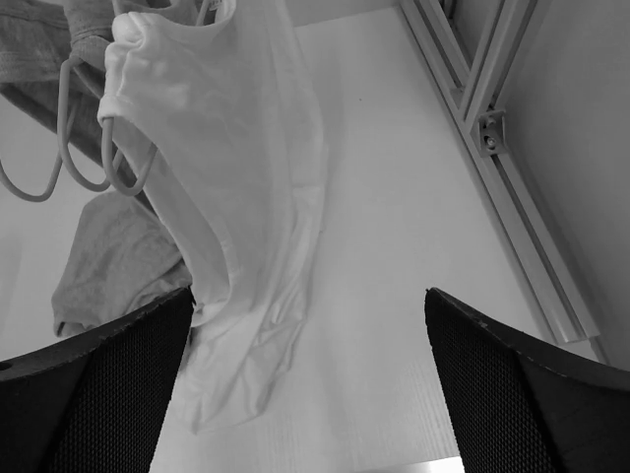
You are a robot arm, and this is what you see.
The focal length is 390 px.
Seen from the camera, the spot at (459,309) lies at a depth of 0.119 metres.
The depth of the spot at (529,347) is 0.090 metres.
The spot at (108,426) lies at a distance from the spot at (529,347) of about 0.101 metres.
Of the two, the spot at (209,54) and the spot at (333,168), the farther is the spot at (333,168).
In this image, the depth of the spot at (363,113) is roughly 0.596 metres.
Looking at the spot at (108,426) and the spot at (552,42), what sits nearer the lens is the spot at (108,426).
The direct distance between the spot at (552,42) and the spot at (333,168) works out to 0.292 metres.
